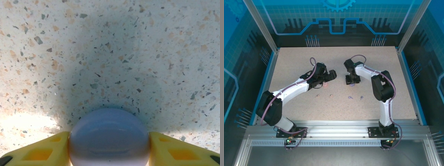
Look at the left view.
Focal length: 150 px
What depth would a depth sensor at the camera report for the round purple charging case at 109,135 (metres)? 0.077
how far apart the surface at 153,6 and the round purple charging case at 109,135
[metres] 0.071
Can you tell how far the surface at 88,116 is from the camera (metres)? 0.084
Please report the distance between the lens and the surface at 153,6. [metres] 0.078
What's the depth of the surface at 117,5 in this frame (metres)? 0.077
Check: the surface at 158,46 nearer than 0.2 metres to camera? Yes.
